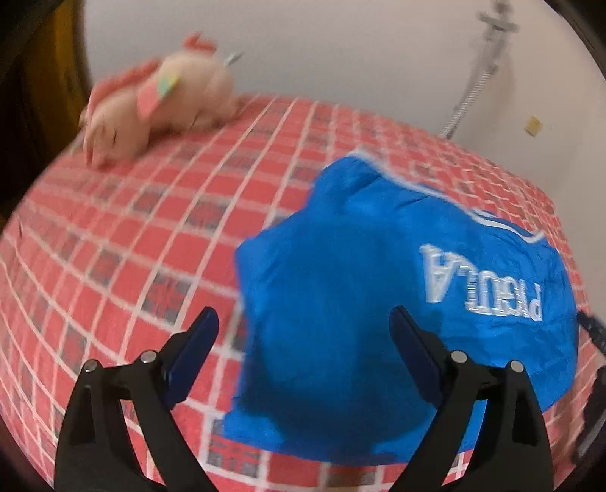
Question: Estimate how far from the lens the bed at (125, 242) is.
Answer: 208 mm

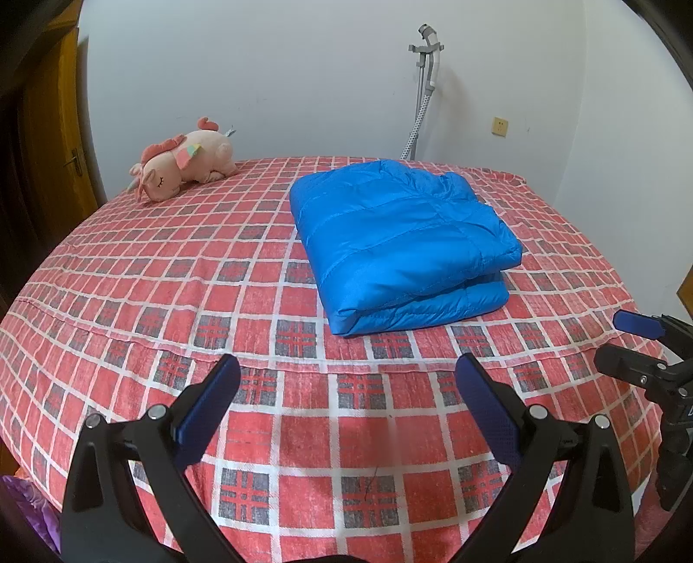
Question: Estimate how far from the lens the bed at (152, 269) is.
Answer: 328 mm

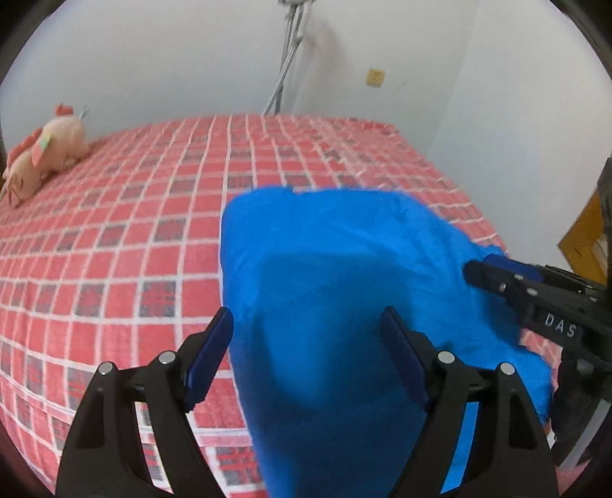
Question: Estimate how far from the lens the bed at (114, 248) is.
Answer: 223 mm

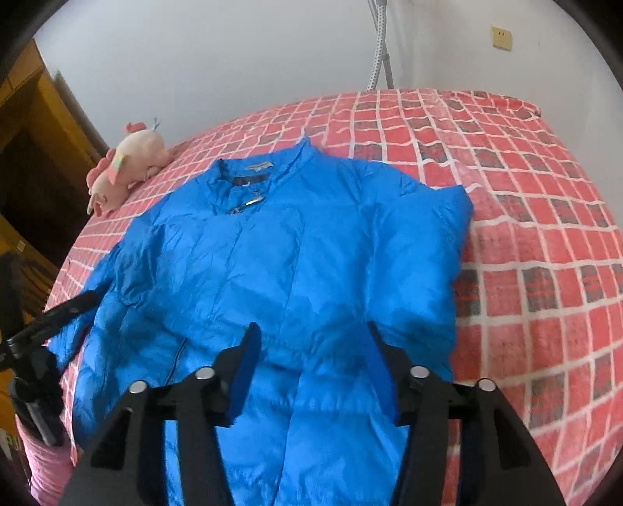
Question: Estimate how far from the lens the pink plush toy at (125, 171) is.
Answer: 470 mm

